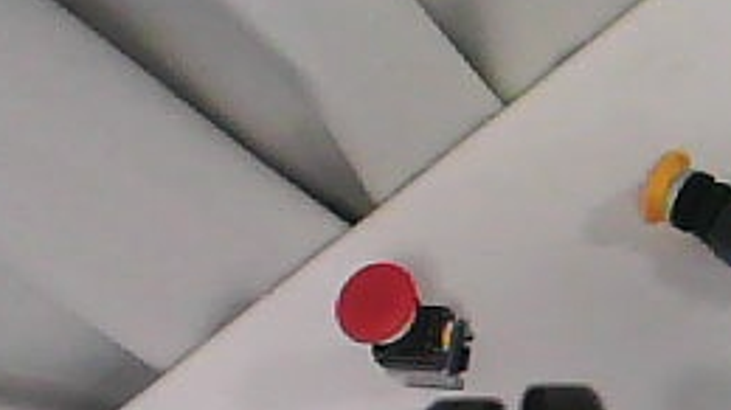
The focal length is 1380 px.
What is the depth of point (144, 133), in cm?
60.1
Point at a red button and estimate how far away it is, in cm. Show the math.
Location: (375, 307)
Edge pixels: (348, 334), (410, 272)
Size in pixels = √((410 - 348)² + (334 - 272)²) = 88 px
Actual size ≈ 3.9 cm
Depth = focal length · actual size / size in pixels = 1380 · 3.9 / 88 = 61.2 cm
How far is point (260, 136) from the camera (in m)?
0.670
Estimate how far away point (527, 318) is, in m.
0.674
